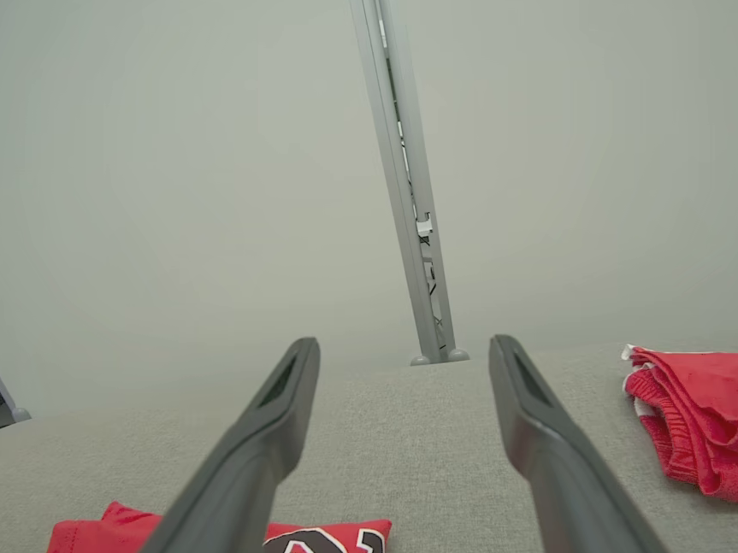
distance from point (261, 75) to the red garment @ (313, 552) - 68 cm
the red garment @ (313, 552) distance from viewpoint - 21 cm
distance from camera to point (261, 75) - 70 cm
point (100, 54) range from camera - 73 cm
